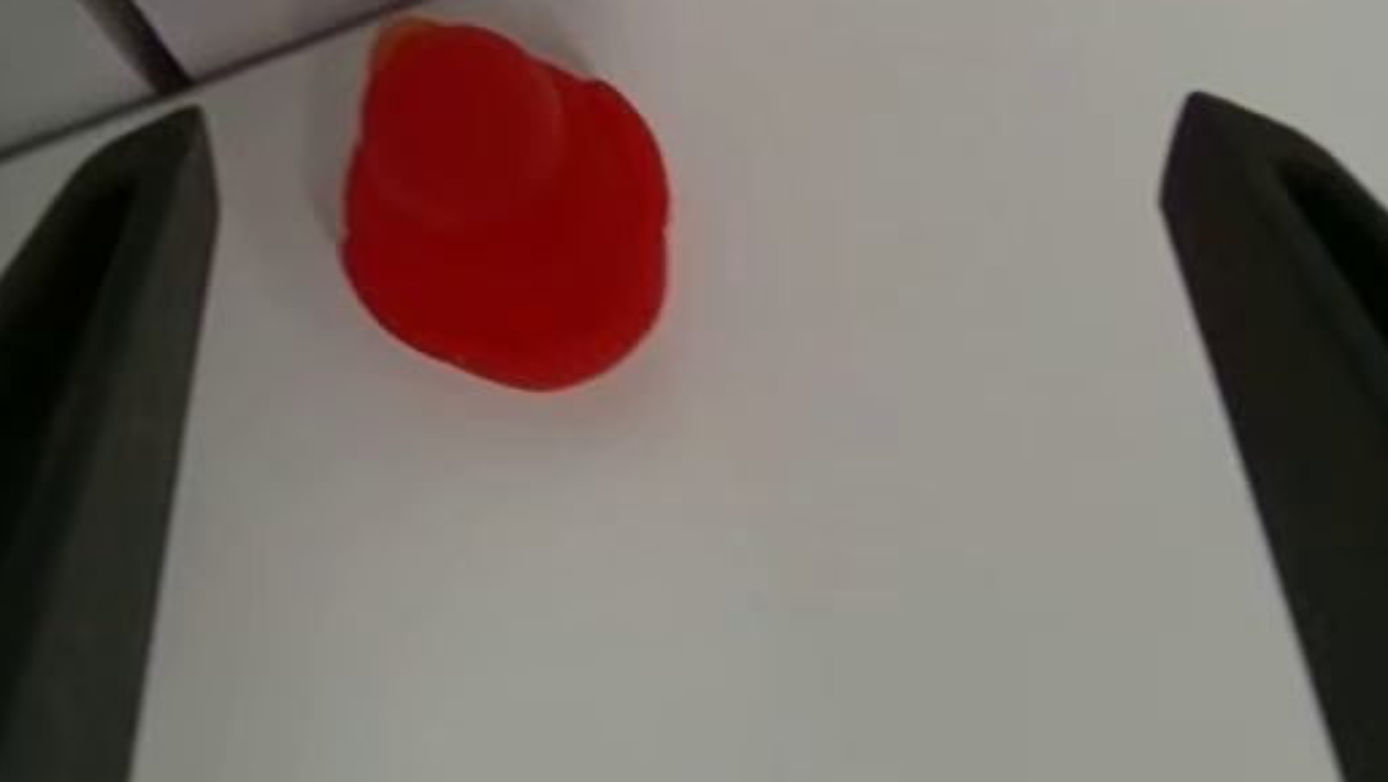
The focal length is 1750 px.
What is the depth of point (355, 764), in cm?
24.8
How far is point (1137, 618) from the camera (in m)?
0.251
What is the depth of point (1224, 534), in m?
0.254
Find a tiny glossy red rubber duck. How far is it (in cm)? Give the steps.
Position in the image: (510, 190)
Edges: (479, 375), (540, 61)
Apparent size = √((540 − 479)² + (375 − 61)²) = 320 px
True size ≈ 4.5 cm
Depth = focal length × true size / apparent size = 1750 × 4.5 / 320 = 24.6 cm
